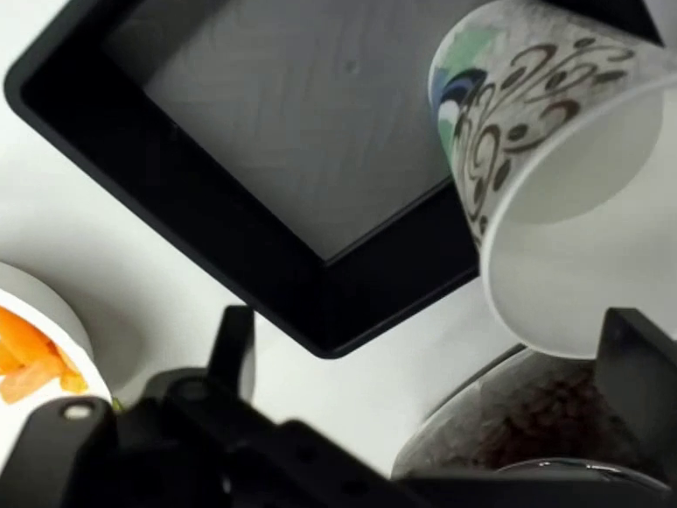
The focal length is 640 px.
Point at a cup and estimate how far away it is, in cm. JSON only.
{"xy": [636, 163], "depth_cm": 20.8}
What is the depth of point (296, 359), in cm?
34.8
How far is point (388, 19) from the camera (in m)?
0.242
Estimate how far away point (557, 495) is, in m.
0.092
